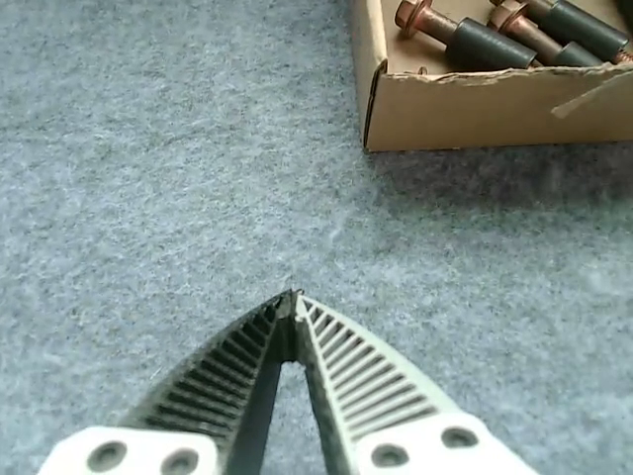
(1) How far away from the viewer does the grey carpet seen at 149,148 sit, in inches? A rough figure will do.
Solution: Maybe 8 inches.
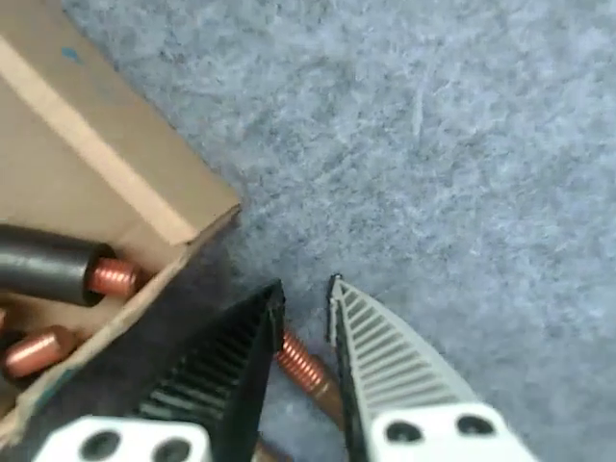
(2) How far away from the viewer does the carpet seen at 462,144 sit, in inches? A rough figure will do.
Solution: Maybe 5 inches.
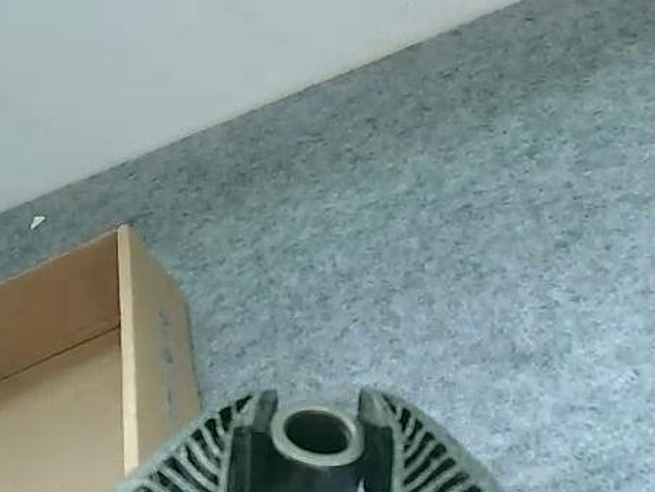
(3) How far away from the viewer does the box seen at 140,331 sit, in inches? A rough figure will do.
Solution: Maybe 10 inches.
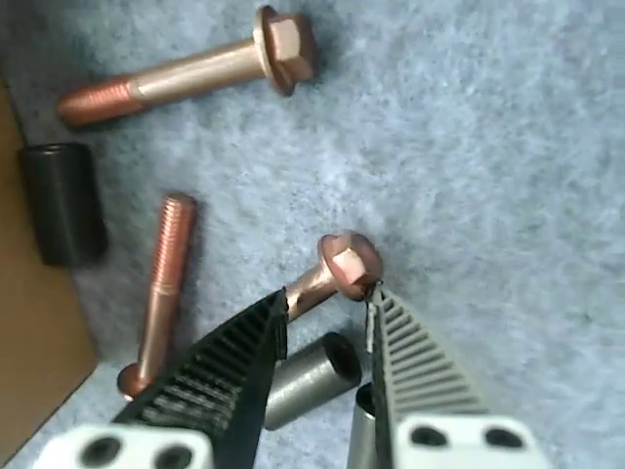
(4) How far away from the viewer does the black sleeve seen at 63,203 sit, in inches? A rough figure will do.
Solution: Maybe 5 inches.
